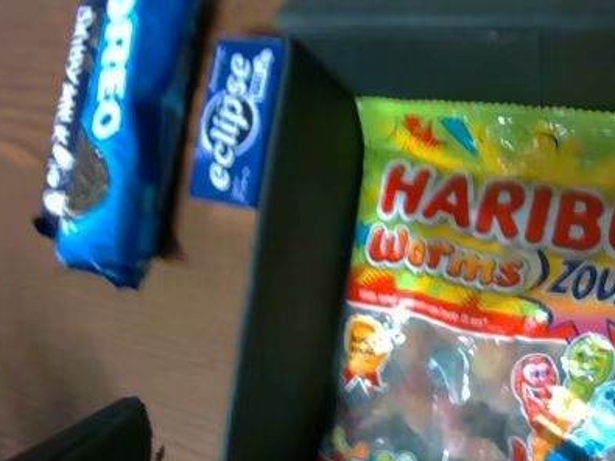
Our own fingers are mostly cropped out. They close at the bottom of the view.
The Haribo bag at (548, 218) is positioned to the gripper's right.
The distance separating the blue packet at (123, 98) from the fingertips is 21 cm.
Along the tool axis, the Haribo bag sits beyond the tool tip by 10 cm.
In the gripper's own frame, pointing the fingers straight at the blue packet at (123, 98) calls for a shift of 12 cm left and 4 cm up.
